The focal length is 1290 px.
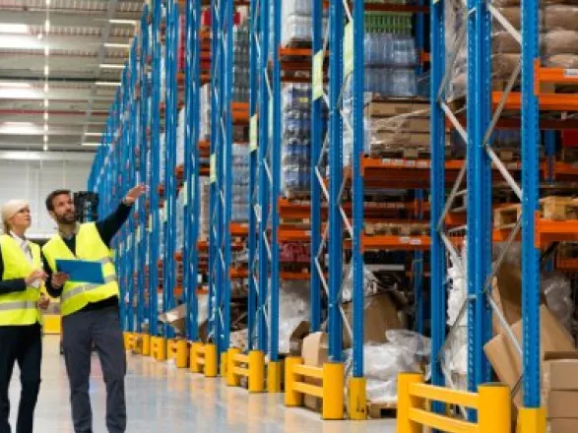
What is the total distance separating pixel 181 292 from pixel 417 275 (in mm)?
7947

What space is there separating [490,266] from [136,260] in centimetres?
1984

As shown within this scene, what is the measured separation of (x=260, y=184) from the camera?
41.4 feet

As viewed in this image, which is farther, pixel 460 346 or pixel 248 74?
pixel 248 74

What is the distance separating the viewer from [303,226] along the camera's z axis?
1281 cm

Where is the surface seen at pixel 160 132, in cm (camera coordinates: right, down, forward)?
(-223, -145, 2230)

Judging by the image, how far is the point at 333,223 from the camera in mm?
9877

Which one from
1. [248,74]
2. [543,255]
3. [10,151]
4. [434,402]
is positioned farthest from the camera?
[10,151]

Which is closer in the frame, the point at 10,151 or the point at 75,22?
the point at 75,22

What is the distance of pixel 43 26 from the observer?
29470mm

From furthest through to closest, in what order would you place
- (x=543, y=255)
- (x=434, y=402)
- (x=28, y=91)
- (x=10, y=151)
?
(x=10, y=151) > (x=28, y=91) > (x=543, y=255) > (x=434, y=402)

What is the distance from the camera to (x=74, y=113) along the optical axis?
42.1 meters

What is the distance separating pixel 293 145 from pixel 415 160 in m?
2.60

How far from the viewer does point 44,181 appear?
171 ft

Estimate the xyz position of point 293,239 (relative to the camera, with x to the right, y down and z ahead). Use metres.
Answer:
(0.05, 0.23, 12.68)

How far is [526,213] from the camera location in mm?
6490

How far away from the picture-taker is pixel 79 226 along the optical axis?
7311mm

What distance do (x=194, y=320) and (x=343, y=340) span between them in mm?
5672

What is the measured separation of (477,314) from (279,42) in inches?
206

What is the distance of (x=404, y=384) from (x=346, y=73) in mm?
2628

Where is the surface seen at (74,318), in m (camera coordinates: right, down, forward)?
(-1.18, 0.56, 7.11)

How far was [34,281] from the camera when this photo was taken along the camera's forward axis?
7047 mm

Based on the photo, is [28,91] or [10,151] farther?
[10,151]
